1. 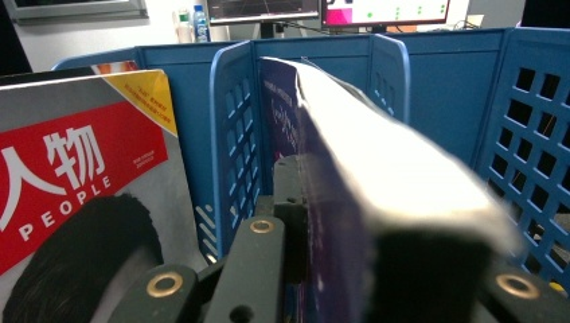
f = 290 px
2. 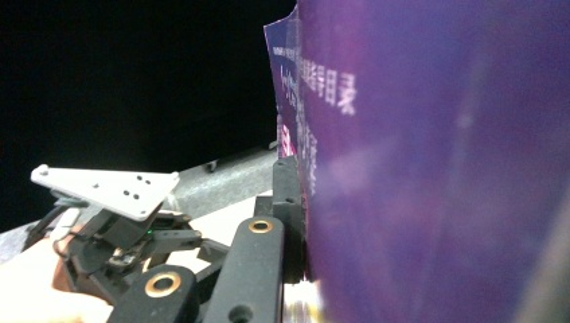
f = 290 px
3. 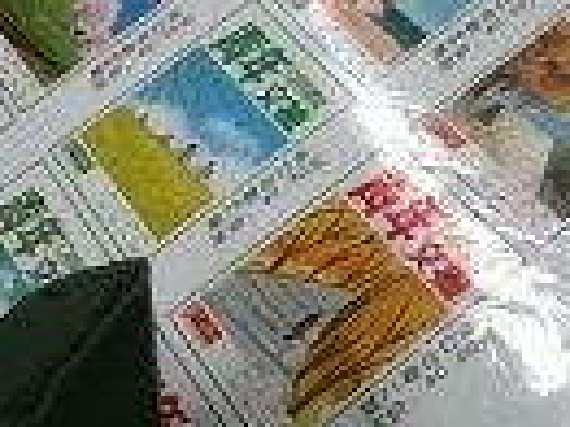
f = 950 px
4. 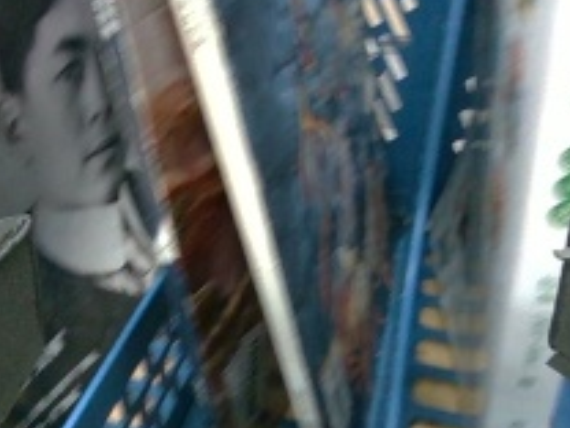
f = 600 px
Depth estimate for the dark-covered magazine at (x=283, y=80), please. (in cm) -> 17.2
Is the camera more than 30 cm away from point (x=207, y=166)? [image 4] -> no
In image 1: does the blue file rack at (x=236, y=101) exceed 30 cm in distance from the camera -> no
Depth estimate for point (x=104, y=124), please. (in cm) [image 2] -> 116.5
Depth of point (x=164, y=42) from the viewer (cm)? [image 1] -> 126.5
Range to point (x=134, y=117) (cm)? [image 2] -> 121.4
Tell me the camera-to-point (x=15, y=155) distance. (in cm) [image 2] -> 108.5
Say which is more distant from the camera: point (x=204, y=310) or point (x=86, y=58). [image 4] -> point (x=86, y=58)
